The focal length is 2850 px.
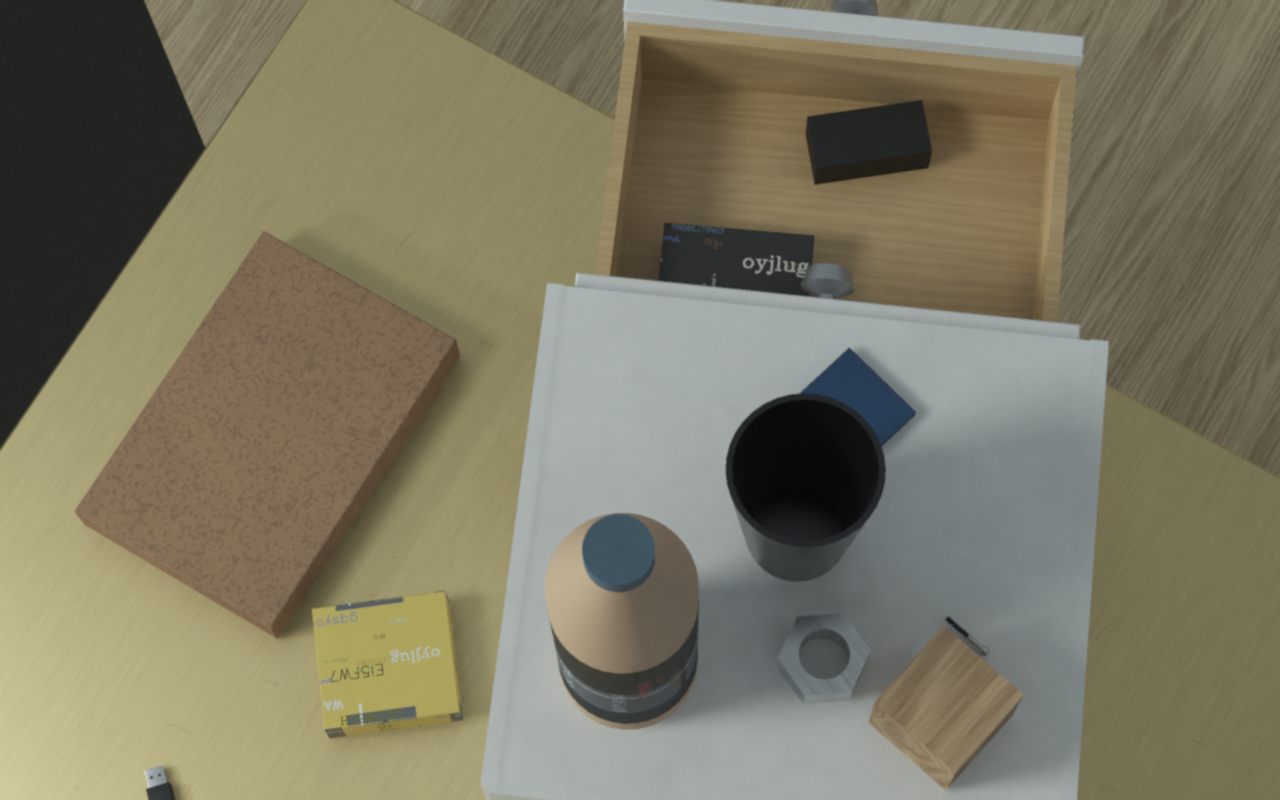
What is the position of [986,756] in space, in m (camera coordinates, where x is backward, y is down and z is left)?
(-1.354, 0.170, -0.165)

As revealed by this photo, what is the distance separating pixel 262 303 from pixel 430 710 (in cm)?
29.3

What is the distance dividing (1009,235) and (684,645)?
1.513 ft

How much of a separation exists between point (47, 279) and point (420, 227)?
2.067 ft

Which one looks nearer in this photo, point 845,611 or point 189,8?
point 845,611

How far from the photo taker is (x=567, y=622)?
121.5 cm

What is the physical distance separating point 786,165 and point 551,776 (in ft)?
1.435

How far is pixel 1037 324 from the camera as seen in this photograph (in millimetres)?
1430

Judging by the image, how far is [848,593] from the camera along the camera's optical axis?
1379 millimetres

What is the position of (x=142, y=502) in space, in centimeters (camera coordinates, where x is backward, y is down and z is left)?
(-182.5, 6.6, 31.9)

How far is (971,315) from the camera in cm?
143.2

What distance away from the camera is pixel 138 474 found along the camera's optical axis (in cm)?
183.1

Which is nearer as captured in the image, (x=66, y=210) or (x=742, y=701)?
(x=742, y=701)

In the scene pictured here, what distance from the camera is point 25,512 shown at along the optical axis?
186.1 cm

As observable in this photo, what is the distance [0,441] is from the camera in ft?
8.283

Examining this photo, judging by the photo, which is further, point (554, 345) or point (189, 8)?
point (189, 8)

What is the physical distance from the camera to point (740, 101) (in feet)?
5.394

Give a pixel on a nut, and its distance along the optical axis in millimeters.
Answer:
(823,630), 1356 millimeters

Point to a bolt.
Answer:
[968, 637]
